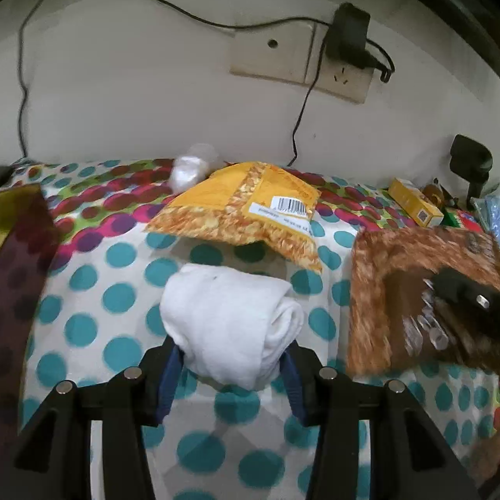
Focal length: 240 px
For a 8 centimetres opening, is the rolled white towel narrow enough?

yes

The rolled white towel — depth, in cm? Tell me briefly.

Estimated at 8.8 centimetres.

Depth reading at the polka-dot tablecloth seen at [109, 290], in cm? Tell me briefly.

It's 14.6 centimetres away.

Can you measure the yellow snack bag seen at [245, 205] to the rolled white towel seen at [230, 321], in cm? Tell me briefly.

Best guess: 8.9 centimetres.

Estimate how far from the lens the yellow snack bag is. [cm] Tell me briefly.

Somewhere near 15.3 centimetres.

